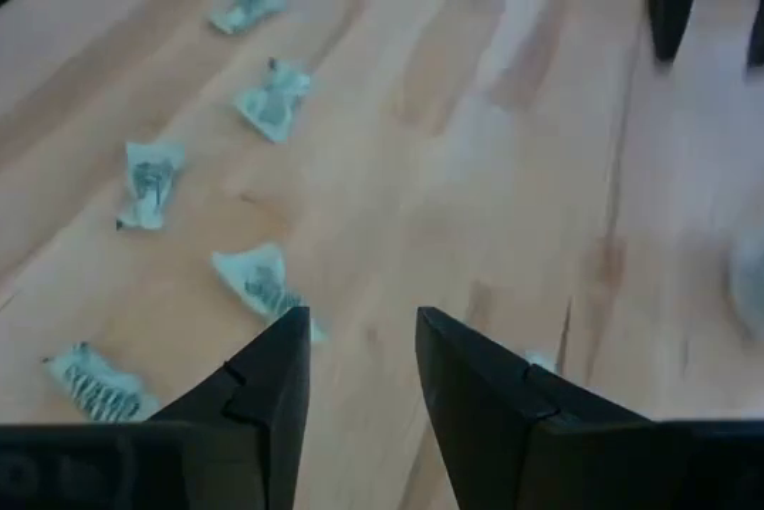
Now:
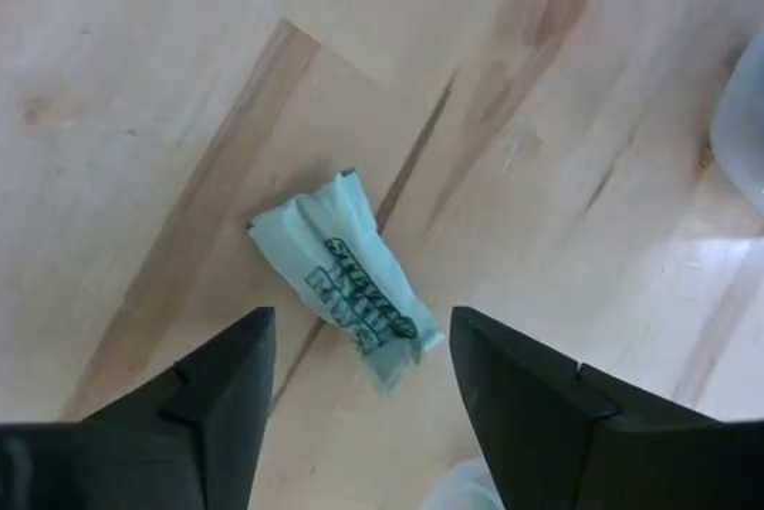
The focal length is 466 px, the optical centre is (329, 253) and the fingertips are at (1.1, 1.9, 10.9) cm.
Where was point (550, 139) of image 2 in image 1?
[634, 329]
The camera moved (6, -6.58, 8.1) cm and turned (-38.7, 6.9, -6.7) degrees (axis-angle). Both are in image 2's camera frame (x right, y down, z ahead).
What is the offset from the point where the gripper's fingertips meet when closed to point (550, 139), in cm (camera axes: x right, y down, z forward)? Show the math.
Same point in image 1: (634, 329)
Lens distortion: small
Corrected for the turn = (634, 329) rotated by (38.7, -6.9, 6.7) degrees = (592, 34)
Parallax in y = 34 - 139 = -105 px
Pixels from centre = 34 - 253 = -219 px
Depth = (focal length × move down - pixels from centre × move ahead) / parallax = (466 × (-6.58) - (-219) × 8.1) / (-105) = (-3066.28 - (-1773.9)) / (-105) = -1292.38 / (-105) = 12.3 cm
Right of the camera = (x - centre x) × depth / focal length = (550 - 329) × 12.3 / 466 = 5.8 cm
Down from the camera = (y - centre y) × depth / focal length = (139 - 253) × 12.3 / 466 = -3.0 cm
Offset = (right, down, depth) - fingertips = (5.8, -3.0, 12.3) - (1.1, 1.9, 10.9) = (4.7, -4.9, 1.4) cm
Between the fingers? no
